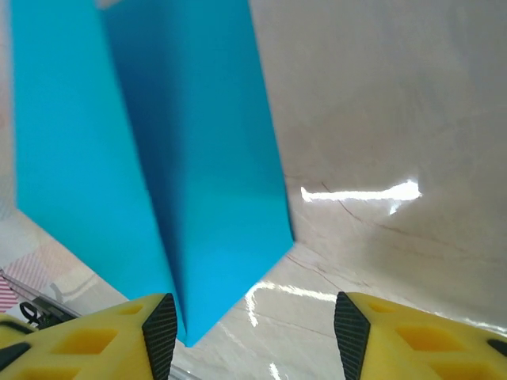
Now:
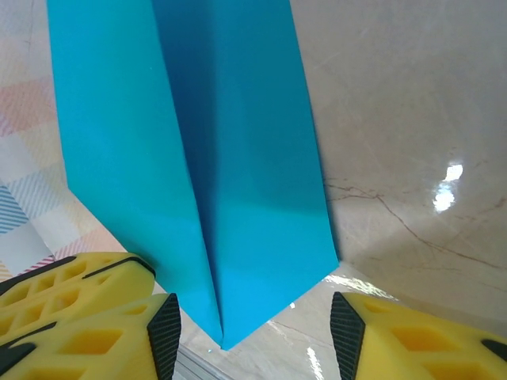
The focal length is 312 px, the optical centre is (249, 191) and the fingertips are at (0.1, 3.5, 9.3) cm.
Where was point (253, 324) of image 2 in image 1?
[216, 314]
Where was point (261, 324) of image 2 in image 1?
[225, 313]
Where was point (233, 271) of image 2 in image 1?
[195, 261]
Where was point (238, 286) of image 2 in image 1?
[200, 276]
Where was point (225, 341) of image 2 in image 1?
[189, 338]
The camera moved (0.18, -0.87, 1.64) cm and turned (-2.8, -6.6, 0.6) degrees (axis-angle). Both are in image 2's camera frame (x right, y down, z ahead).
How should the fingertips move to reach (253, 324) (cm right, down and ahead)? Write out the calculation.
In image 1: (216, 314)
Lens distortion: small
With the camera's turn undone = (216, 314) rotated by (2.8, 6.6, -0.6) degrees = (254, 296)
Parallax in y = 296 - 324 = -28 px
Pixels from centre = 296 - 191 = 105 px
Depth = (focal length · move down - pixels from centre · move ahead) / parallax = (312 · (-0.87) - 105 · 1.64) / (-28) = (-271.44 - 172.2) / (-28) = -443.64 / (-28) = 15.8 cm
Right of the camera = (x - centre x) · depth / focal length = (253 - 249) · 15.8 / 312 = 0.2 cm
Down from the camera = (y - centre y) · depth / focal length = (324 - 191) · 15.8 / 312 = 6.7 cm
Offset = (right, down, depth) - fingertips = (0.2, 6.7, 15.8) - (0.1, 3.5, 9.3) = (0.1, 3.2, 6.5) cm
If I closed now, would that point be between the fingertips? no
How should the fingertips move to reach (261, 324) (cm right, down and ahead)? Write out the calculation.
In image 1: (225, 313)
Lens distortion: small
With the camera's turn undone = (225, 313) rotated by (2.8, 6.6, -0.6) degrees = (262, 296)
Parallax in y = 296 - 324 = -28 px
Pixels from centre = 296 - 191 = 105 px
Depth = (focal length · move down - pixels from centre · move ahead) / parallax = (312 · (-0.87) - 105 · 1.64) / (-28) = (-271.44 - 172.2) / (-28) = -443.64 / (-28) = 15.8 cm
Right of the camera = (x - centre x) · depth / focal length = (261 - 249) · 15.8 / 312 = 0.6 cm
Down from the camera = (y - centre y) · depth / focal length = (324 - 191) · 15.8 / 312 = 6.7 cm
Offset = (right, down, depth) - fingertips = (0.6, 6.7, 15.8) - (0.1, 3.5, 9.3) = (0.5, 3.2, 6.5) cm
If I closed now, would that point be between the fingertips? no
